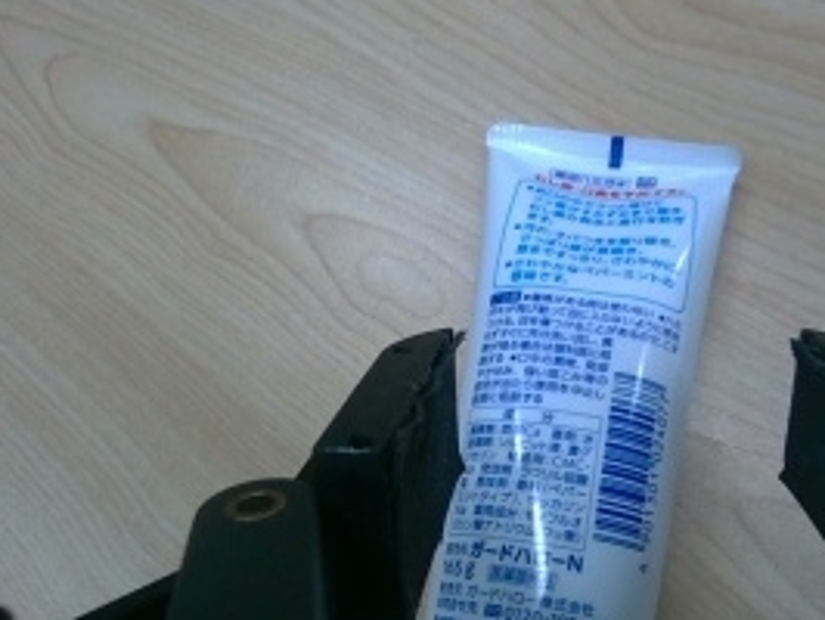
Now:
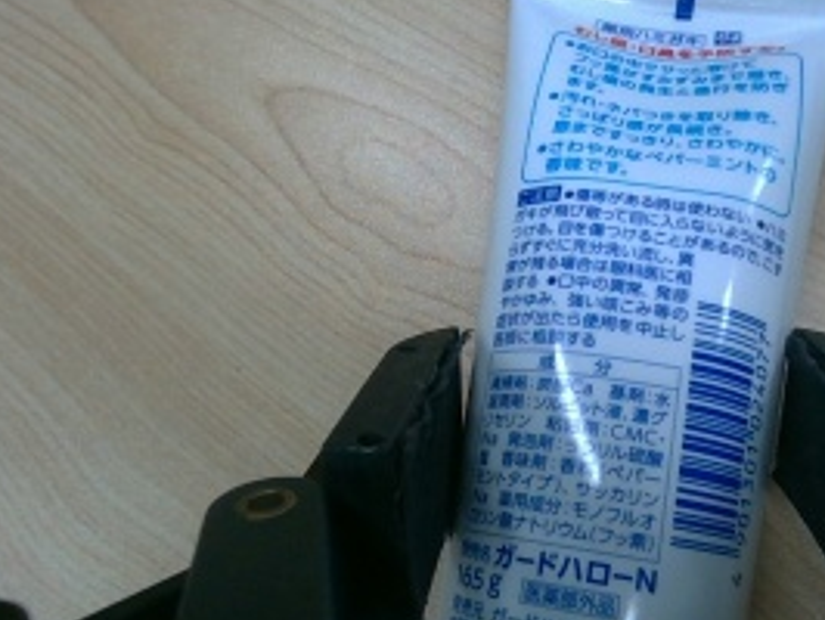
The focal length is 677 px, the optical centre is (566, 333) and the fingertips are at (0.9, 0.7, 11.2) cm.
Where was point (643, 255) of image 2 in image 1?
[577, 339]
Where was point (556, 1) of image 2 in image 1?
[521, 156]
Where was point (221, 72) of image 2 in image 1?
[269, 203]
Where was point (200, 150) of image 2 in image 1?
[250, 261]
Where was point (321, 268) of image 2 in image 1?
[341, 350]
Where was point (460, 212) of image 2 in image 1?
[448, 308]
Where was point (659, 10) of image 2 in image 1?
[597, 161]
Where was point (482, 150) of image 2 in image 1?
[466, 262]
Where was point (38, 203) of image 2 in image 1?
[124, 301]
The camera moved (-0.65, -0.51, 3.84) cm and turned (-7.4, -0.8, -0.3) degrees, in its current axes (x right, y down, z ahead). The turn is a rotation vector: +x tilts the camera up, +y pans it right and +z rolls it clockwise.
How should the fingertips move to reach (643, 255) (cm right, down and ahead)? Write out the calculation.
In image 1: (577, 339)
Lens distortion: small
With the camera's turn undone = (577, 339) rotated by (7.4, 0.8, 0.3) degrees = (587, 251)
Parallax in x = 587 - 643 = -56 px
Pixels from centre = 587 - 566 = 21 px
Depth = (focal length * move right - pixels from centre * move ahead) / parallax = (677 * (-0.65) - 21 * 3.84) / (-56) = (-440.05 - 80.64) / (-56) = -520.69 / (-56) = 9.3 cm
Right of the camera = (x - centre x) * depth / focal length = (643 - 566) * 9.3 / 677 = 1.1 cm
Down from the camera = (y - centre y) * depth / focal length = (255 - 333) * 9.3 / 677 = -1.1 cm
From the fingertips = (right, down, depth) - fingertips = (1.1, -1.1, 9.3) - (0.9, 0.7, 11.2) = (0.2, -1.8, -1.9) cm
If I closed now, would that point be between the fingertips? no
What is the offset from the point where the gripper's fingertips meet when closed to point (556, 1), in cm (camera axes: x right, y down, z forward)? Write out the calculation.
In image 1: (521, 156)
Lens distortion: small
With the camera's turn undone = (521, 156) rotated by (7.4, 0.8, 0.3) degrees = (530, 59)
Parallax in y = 59 - 1 = 58 px
Pixels from centre = 59 - 333 = -274 px
Depth = (focal length * move down - pixels from centre * move ahead) / parallax = (677 * (-0.51) - (-274) * 3.84) / 58 = (-345.27 - (-1052.16)) / 58 = 706.89 / 58 = 12.2 cm
Right of the camera = (x - centre x) * depth / focal length = (556 - 566) * 12.2 / 677 = -0.2 cm
Down from the camera = (y - centre y) * depth / focal length = (1 - 333) * 12.2 / 677 = -6.0 cm
From the fingertips = (right, down, depth) - fingertips = (-0.2, -6.0, 12.2) - (0.9, 0.7, 11.2) = (-1.1, -6.7, 1.0) cm
If I closed now, would that point be between the fingertips? no
